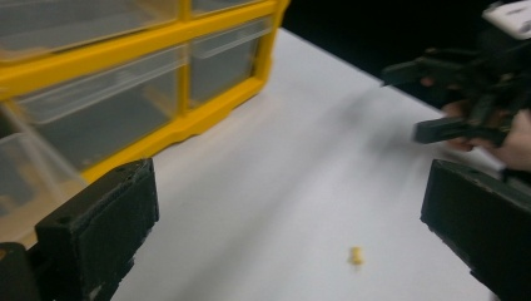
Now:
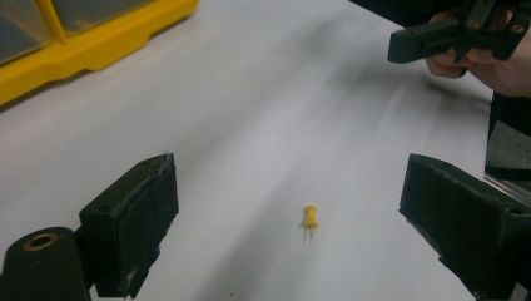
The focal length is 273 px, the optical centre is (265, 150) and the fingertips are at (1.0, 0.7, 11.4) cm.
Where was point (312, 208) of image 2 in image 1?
[357, 248]
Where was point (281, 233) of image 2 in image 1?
[334, 267]
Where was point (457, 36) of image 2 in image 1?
[463, 129]
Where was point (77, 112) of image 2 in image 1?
[188, 165]
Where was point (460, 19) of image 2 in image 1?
[465, 114]
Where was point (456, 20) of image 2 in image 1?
[461, 118]
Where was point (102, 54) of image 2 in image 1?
[204, 124]
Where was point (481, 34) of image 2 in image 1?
[480, 129]
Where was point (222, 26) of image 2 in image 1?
[281, 101]
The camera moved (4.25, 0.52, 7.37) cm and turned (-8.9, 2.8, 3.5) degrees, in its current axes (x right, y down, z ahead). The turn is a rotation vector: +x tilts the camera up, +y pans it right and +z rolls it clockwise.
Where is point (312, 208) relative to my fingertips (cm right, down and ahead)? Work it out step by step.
Match in image 1: (357, 248)
Lens distortion: small
With the camera's turn undone = (357, 248) rotated by (8.9, -2.8, -3.5) degrees = (343, 196)
Parallax in x = 343 − 312 = 31 px
Pixels from centre = 343 − 265 = 78 px
Depth = (focal length × move right − pixels from centre × move ahead) ÷ parallax = (273 × 4.25 − 78 × 7.37) ÷ 31 = (1160.25 − 574.86) ÷ 31 = 585.39 ÷ 31 = 18.9 cm
Right of the camera = (x − centre x) × depth ÷ focal length = (312 − 265) × 18.9 ÷ 273 = 3.3 cm
Down from the camera = (y − centre y) × depth ÷ focal length = (208 − 150) × 18.9 ÷ 273 = 4.0 cm
From the fingertips = (right, down, depth) − fingertips = (3.3, 4.0, 18.9) − (1.0, 0.7, 11.4) = (2.3, 3.3, 7.5) cm
Between the fingers? no
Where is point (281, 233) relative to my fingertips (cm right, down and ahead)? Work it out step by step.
Match in image 1: (334, 267)
Lens distortion: small
With the camera's turn undone = (334, 267) rotated by (8.9, -2.8, -3.5) degrees = (322, 215)
Parallax in x = 322 − 281 = 41 px
Pixels from centre = 322 − 265 = 57 px
Depth = (focal length × move right − pixels from centre × move ahead) ÷ parallax = (273 × 4.25 − 57 × 7.37) ÷ 41 = (1160.25 − 420.09) ÷ 41 = 740.16 ÷ 41 = 18.1 cm
Right of the camera = (x − centre x) × depth ÷ focal length = (281 − 265) × 18.1 ÷ 273 = 1.1 cm
Down from the camera = (y − centre y) × depth ÷ focal length = (233 − 150) × 18.1 ÷ 273 = 5.5 cm
From the fingertips = (right, down, depth) − fingertips = (1.1, 5.5, 18.1) − (1.0, 0.7, 11.4) = (0.1, 4.8, 6.7) cm
Between the fingers? no
